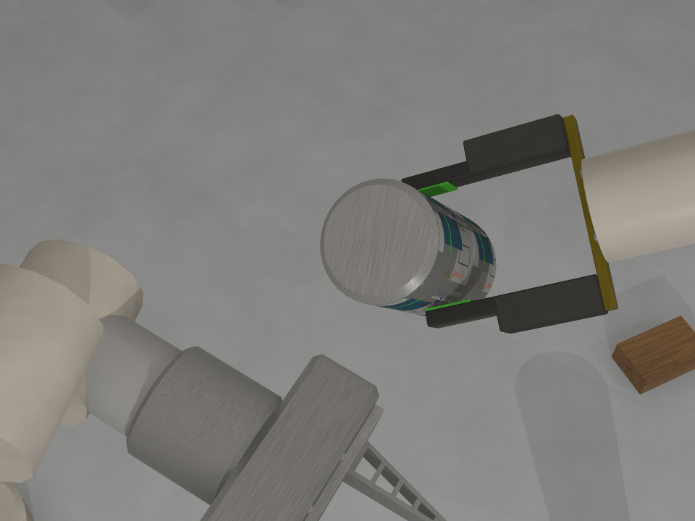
(1) How far away from the viewer does the block located at (657,354) sit, in millimeters? Roughly is fine. Number only.
Solution: 810
(2) How far away from the viewer does the can located at (404,249) sit, in millimeters? Roughly is fine. Number only.
Solution: 485
(3) How far away from the viewer does point (160,271) sit, in millimeters? Roughly is fine. Number only.
Solution: 881
(4) How far away from the viewer does point (654,383) sit, in millimeters? Roughly is fine. Number only.
Solution: 806
(5) How far away from the viewer does point (89,2) sit, in millimeters? Roughly is fine. Number only.
Solution: 1112
(6) How far away from the viewer does point (621,358) sit, in millimeters? Roughly is fine. Number only.
Solution: 818
(7) How far back from the lens is point (403,243), in millimeters? Roughly is fine. Number only.
Solution: 486
(8) quick check: point (634,381) or point (649,137) closer to cam?
Solution: point (634,381)
